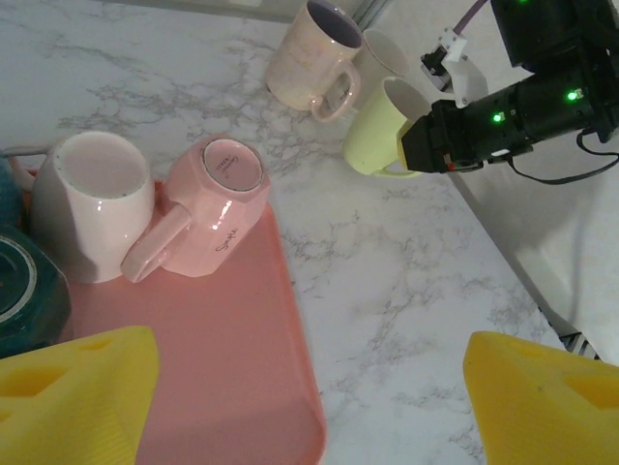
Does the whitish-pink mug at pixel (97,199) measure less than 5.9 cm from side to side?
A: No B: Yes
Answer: A
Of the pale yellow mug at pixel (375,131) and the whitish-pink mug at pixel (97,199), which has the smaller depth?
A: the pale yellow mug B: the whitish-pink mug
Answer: B
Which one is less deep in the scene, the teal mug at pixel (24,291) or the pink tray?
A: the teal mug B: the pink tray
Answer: A
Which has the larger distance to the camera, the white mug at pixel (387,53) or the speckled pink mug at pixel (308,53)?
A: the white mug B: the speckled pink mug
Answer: A
